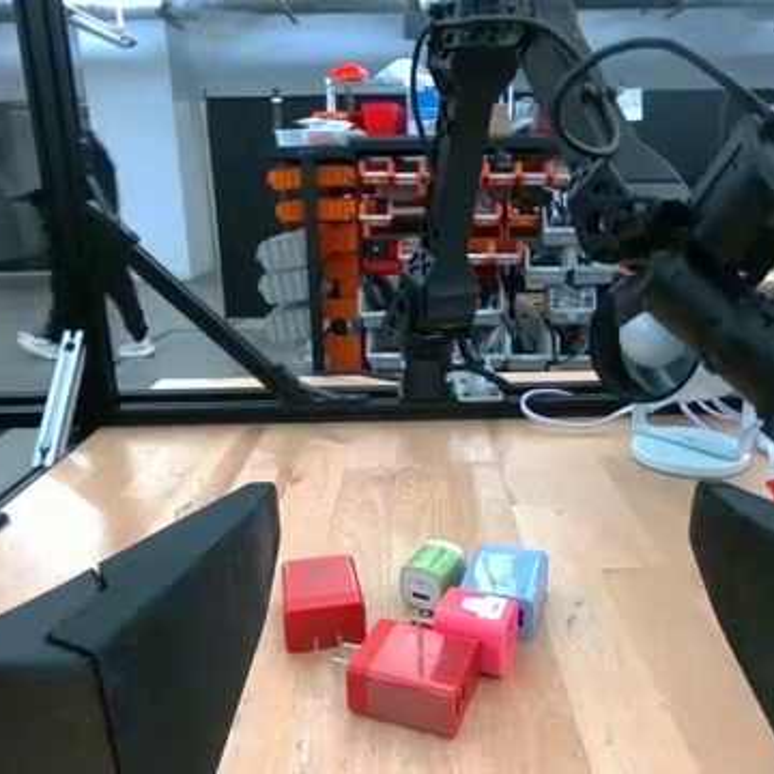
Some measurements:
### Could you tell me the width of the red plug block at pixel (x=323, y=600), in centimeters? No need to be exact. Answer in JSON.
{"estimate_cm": 4}

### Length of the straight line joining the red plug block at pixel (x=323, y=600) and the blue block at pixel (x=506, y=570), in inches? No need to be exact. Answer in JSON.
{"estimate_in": 4}

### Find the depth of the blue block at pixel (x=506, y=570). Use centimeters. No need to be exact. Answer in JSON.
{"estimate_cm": 41}

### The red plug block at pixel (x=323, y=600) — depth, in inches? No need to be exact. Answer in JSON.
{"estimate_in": 15}

